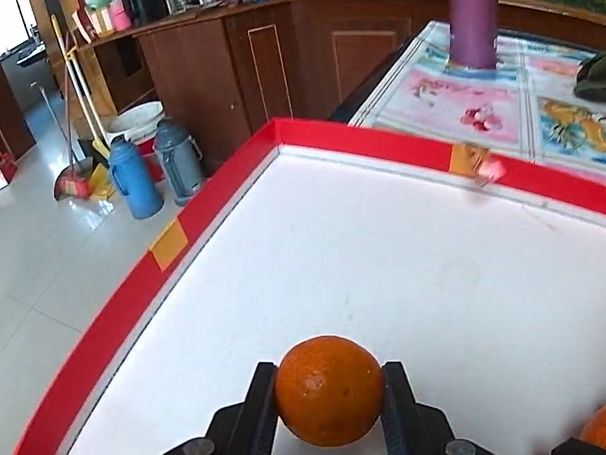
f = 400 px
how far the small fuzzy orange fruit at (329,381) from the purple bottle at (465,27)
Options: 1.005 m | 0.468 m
0.468 m
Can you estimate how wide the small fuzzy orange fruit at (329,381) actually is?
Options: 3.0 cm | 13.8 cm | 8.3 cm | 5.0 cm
3.0 cm
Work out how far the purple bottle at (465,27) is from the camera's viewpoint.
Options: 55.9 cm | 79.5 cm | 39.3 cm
39.3 cm
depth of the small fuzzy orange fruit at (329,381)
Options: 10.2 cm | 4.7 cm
10.2 cm
